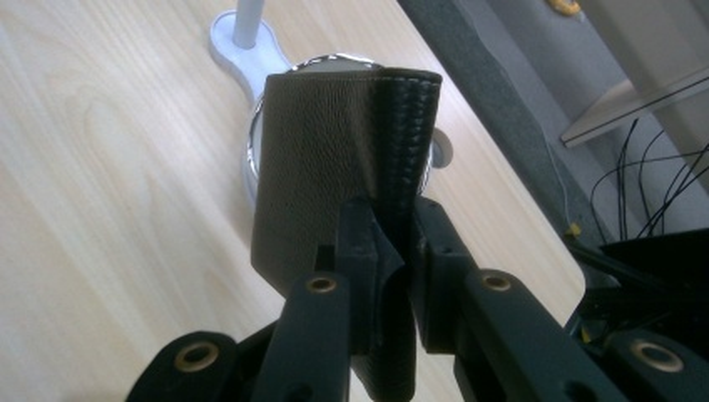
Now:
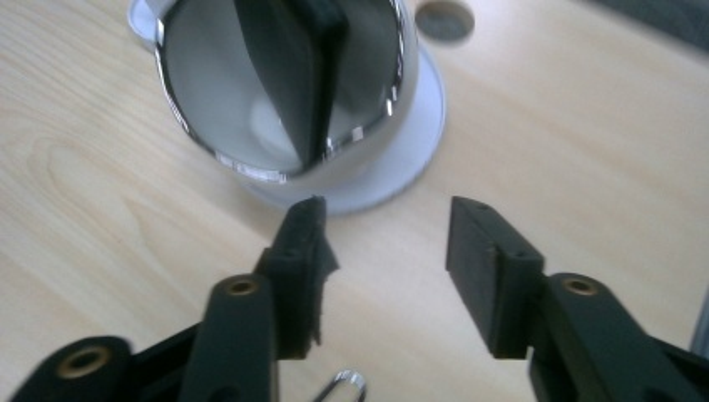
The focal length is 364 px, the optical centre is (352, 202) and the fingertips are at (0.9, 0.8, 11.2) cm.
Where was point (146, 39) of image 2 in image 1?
[219, 54]
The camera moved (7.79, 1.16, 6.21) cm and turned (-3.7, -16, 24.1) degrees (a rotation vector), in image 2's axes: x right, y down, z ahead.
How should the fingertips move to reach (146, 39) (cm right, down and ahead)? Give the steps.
In image 1: (219, 54)
Lens distortion: small
Without the rotation = (219, 54) rotated by (3.7, 16, -24.1) degrees = (272, 83)
Shift in x = 272 - 146 = 126 px
Pixels from centre = 272 - 352 = -80 px
Depth = (focal length · move right - pixels from centre · move ahead) / shift = (364 · 7.79 - (-80) · 6.21) / 126 = (2835.56 - (-496.8)) / 126 = 3332.36 / 126 = 26.4 cm
Right of the camera ≈ -15.1 cm
Down from the camera ≈ -12.0 cm
From the fingertips = (right, down, depth) - fingertips = (-15.1, -12.0, 26.4) - (0.9, 0.8, 11.2) = (-16.0, -12.8, 15.2) cm
Between the fingers? no
